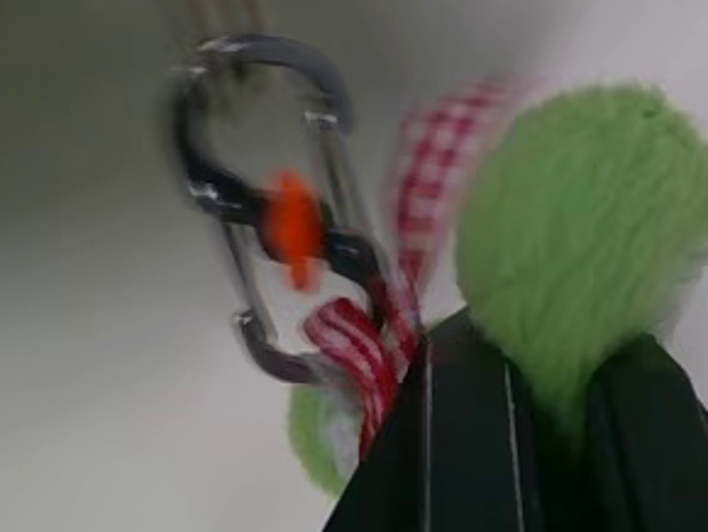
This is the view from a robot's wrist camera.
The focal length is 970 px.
Give me the range from the camera to pixel 550,506. I need it in centimeters. 7.6 cm
Tell me if pixel 618,501 is beyond 5 cm from the camera. yes
I need to know: is pixel 640,411 over 5 cm from the camera? yes
From where this photo was taken, how far away is pixel 572,374? I need it in centimeters. 7.7 cm
Estimate how far from the lens pixel 506,215 is. I need it in centimeters. 8.2 cm
What's the camera depth reading for pixel 487,462? I need it in centimeters. 6.8 cm
How far away does pixel 379,440 sit from the point where this was shot? I need it in centimeters. 7.2 cm
